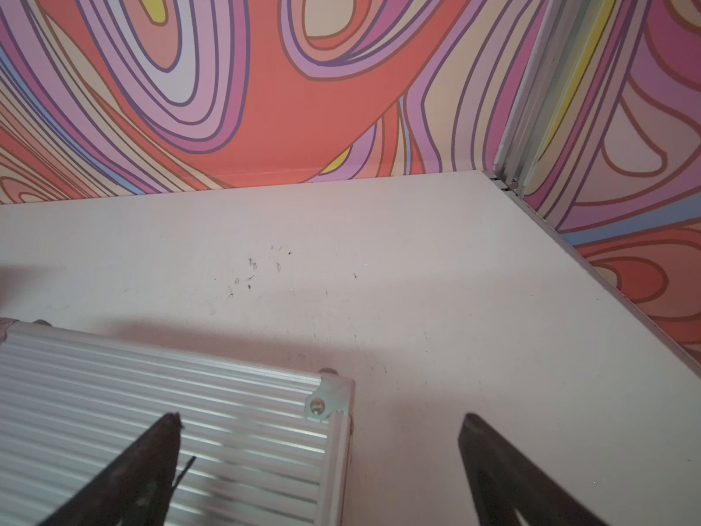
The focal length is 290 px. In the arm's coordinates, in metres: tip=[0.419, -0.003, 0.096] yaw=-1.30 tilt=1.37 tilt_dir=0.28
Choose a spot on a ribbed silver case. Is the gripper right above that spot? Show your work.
Ribbed silver case: at (23, 417)
Spot straight below the gripper: (323, 459)
Gap right in the image ≈ -0.126 m
Gap up in the image ≈ 0.014 m
Image right, in the arm's axes = (cos(yaw), sin(yaw)) = (cos(-1.30), sin(-1.30)) = (0.267, -0.964)
Image up, in the arm's axes = (-sin(yaw), cos(yaw)) = (0.964, 0.267)
Move = gap right × image right + gap up × image up = -0.126 × (0.267, -0.964) + 0.014 × (0.964, 0.267) = (-0.020, 0.125) m
Goal = tip + move = (0.419, -0.003) + (-0.020, 0.125) = (0.399, 0.122) m
Distance to move = √((-0.020)² + 0.125²) = 0.127 m
Lined up (within 0.02 m)? 0.127 ≥ 0.02, so no
